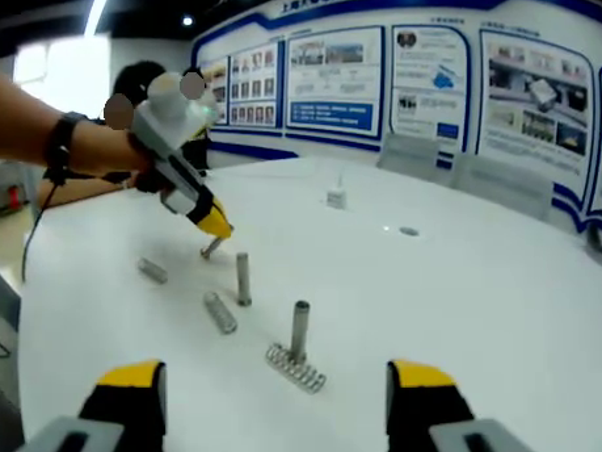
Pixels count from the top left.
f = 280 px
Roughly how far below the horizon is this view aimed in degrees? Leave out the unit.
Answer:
22
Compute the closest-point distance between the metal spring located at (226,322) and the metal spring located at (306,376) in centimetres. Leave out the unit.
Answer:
4.2
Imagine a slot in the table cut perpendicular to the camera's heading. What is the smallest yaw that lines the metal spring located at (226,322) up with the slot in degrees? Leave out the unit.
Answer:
49
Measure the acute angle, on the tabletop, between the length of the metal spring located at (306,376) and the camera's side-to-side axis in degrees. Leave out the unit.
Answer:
44
